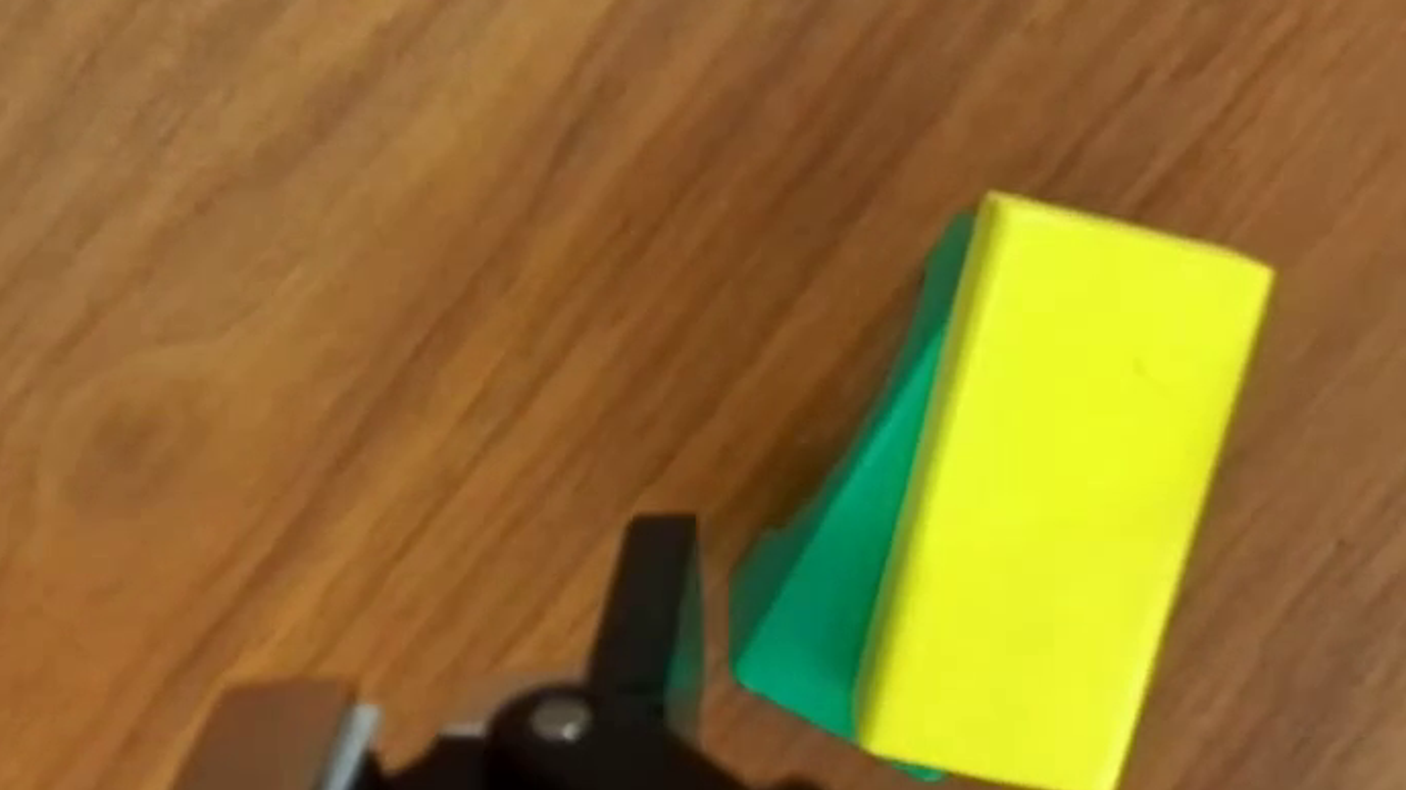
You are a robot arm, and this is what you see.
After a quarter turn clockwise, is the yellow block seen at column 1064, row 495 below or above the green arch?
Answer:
below
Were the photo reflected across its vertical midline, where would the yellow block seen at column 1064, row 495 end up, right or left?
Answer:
left
